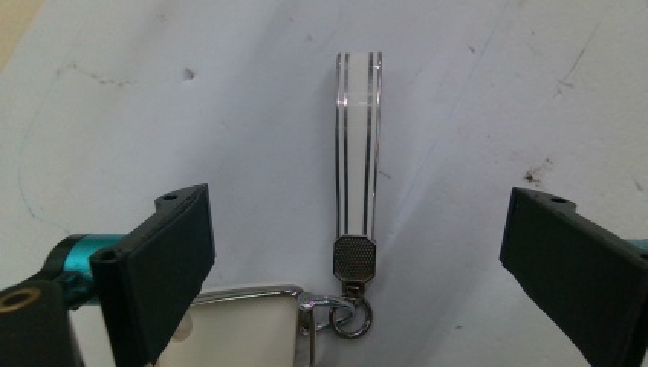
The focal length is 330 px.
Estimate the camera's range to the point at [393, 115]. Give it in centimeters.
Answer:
14 cm
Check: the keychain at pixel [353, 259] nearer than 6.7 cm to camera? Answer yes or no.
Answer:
No
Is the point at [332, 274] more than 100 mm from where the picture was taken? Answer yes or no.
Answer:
Yes
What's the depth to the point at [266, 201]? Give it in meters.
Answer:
0.14 m
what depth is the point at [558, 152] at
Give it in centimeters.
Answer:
13 cm
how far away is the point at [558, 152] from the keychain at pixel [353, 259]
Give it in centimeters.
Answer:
9 cm
